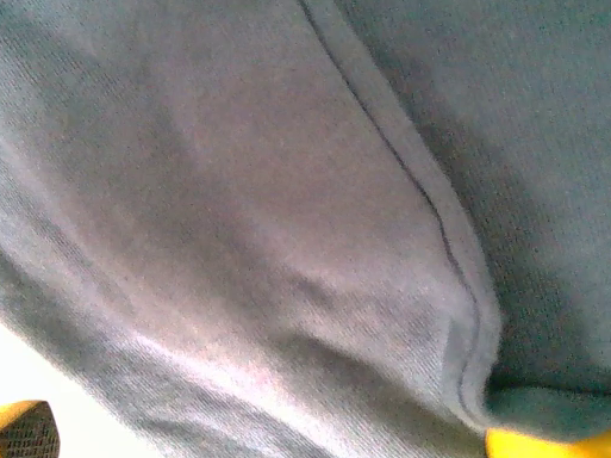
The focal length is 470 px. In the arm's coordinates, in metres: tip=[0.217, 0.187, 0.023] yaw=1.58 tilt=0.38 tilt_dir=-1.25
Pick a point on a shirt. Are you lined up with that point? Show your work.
Shirt: pixel (247, 192)
Going straight down, the gripper lands at: (290, 385)
Offset right in the picture ≈ -0.011 m
Offset up in the picture ≈ 0.041 m
Picture right, in the arm's axes = (cos(yaw), sin(yaw)) = (cos(1.58), sin(1.58)) = (-0.009, 1.000)
Picture up, in the arm's axes = (-sin(yaw), cos(yaw)) = (-1.000, -0.009)
Move = offset right × picture right + offset up × picture up = -0.011 × (-0.009, 1.000) + 0.041 × (-1.000, -0.009) = (-0.041, -0.011) m
Goal = tip + move = (0.217, 0.187) + (-0.041, -0.011) = (0.176, 0.176) m
Distance to move = √((-0.041)² + (-0.011)²) = 0.042 m
Lined up (within 0.02 m)? 0.042 ≥ 0.02, so no
